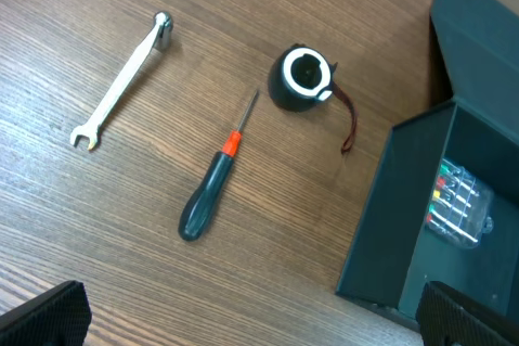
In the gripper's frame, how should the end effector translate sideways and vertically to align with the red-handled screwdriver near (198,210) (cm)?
Go 4.5 centimeters left and 7.7 centimeters down.
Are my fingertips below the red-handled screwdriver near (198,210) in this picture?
Yes.
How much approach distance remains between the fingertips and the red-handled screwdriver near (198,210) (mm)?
167 millimeters more.
